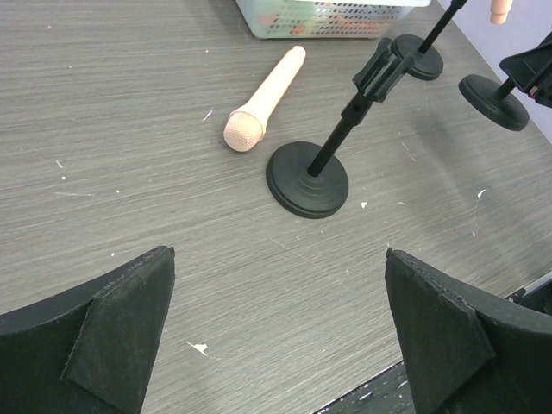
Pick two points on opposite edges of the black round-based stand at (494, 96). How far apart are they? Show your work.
Real size ≈ 11.1 cm
Edges: (465, 77), (528, 119)
Apparent size = √((528 - 465)² + (119 - 77)²) = 76 px
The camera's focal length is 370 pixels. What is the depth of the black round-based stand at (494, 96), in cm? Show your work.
Depth = focal length × real size / apparent size = 370 × 11.1 / 76 = 54.0 cm
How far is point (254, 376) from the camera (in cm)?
36.2
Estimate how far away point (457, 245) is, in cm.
53.3
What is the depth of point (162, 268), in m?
0.132
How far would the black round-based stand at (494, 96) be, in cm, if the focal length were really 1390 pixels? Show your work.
Depth = focal length × real size / apparent size = 1390 × 11.1 / 76 = 203.0 cm
